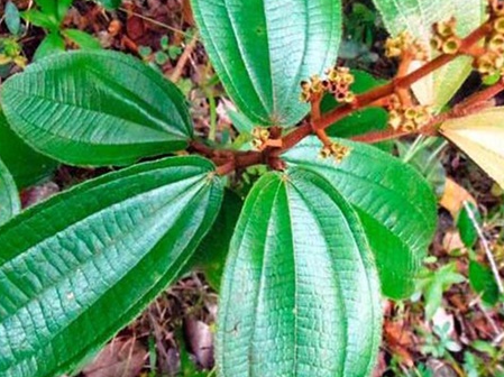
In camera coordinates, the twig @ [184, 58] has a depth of 68.8 centimetres.
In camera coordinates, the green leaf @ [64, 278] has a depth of 44.9 centimetres.
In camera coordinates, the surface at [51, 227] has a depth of 44.7 centimetres.
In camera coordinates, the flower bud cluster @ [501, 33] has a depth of 38.3 centimetres.
